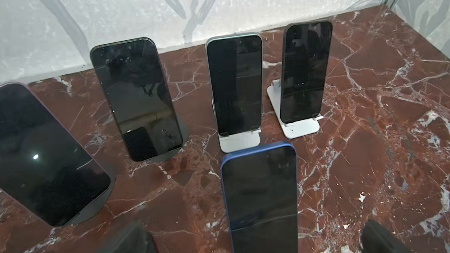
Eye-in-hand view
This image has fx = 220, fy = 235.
how far the blue-cased phone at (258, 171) from gripper fingers
Reply in plain English.
The distance from the fingertips to the blue-cased phone is 0.104 metres.
How far away along the pointing direction is the phone stand at (246, 139) from the gripper fingertips? Reply in plain English.
In the pointing direction, the distance still to close between the jaws and the phone stand at (246, 139) is 0.242 metres.
Operator question: is the phone stand at (246, 139) on the right of the gripper?
nope
